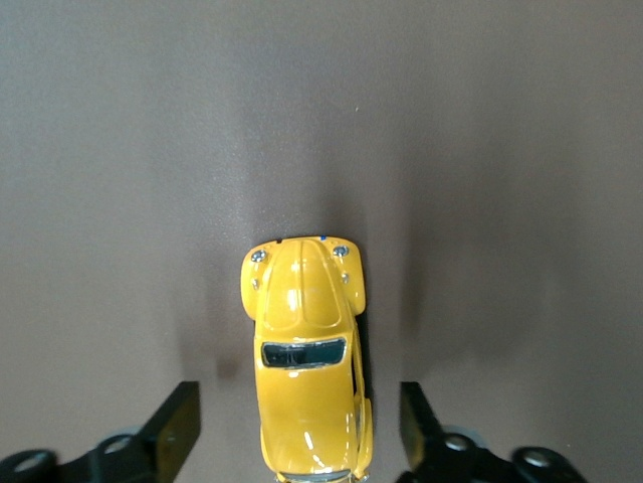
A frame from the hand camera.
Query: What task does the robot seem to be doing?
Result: It seems to be lining up to pick up a yellow toy car.
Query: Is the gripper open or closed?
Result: Open
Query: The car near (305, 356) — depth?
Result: about 13.8 cm
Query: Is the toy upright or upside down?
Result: Upright
